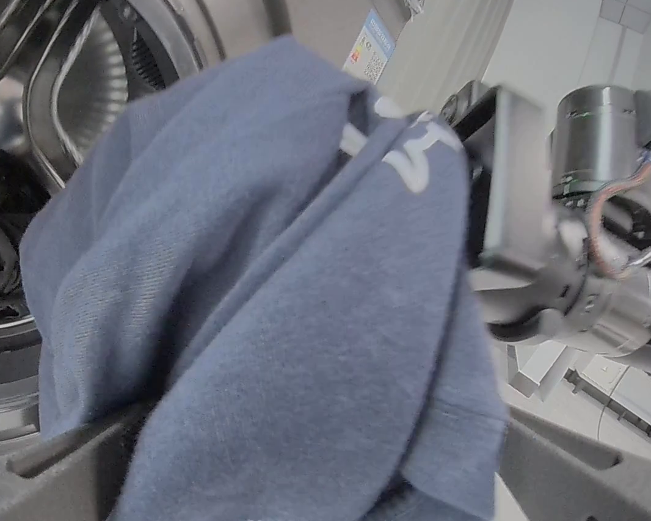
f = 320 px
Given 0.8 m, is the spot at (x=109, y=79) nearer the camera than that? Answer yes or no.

yes

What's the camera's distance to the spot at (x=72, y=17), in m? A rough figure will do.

It's about 0.25 m away.

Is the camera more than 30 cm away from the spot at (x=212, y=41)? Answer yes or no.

no

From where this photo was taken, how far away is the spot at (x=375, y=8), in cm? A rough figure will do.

24 cm from the camera.

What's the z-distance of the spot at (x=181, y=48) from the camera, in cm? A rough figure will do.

Around 15 cm.

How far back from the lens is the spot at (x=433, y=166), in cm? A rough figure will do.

Close to 6 cm.

